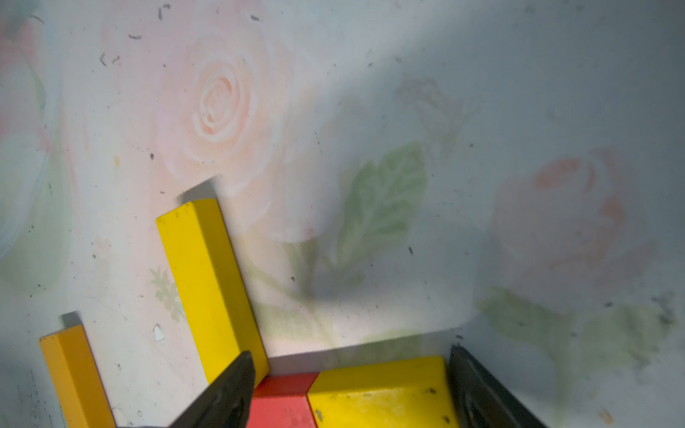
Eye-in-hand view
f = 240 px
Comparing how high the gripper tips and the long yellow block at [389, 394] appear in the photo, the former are higher.
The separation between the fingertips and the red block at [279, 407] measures 4.5 centimetres.
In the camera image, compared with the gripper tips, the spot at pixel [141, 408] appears lower.
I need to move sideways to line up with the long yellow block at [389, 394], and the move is 1.7 centimetres right.
